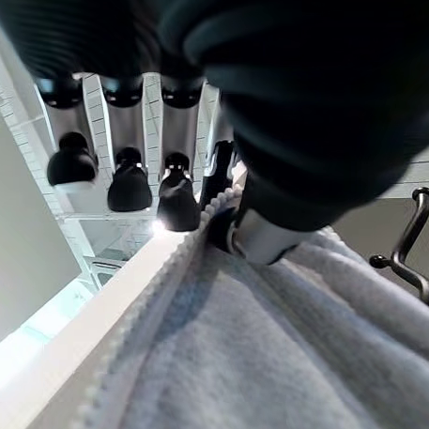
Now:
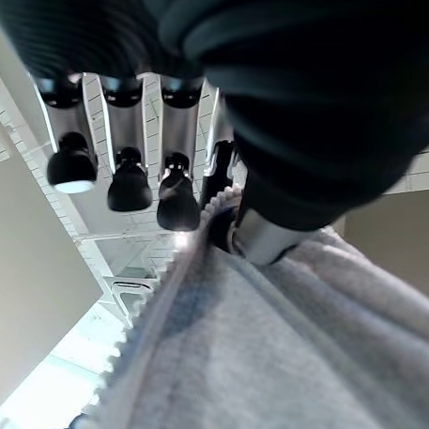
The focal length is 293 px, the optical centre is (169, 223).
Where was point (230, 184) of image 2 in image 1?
on the gripper
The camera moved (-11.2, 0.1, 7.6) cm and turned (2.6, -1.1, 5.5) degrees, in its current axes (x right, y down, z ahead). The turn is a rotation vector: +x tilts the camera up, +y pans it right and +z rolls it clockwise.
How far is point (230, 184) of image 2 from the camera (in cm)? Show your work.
In image 1: it moves with the camera, so can't triangulate
Depth ≈ 14.9 cm
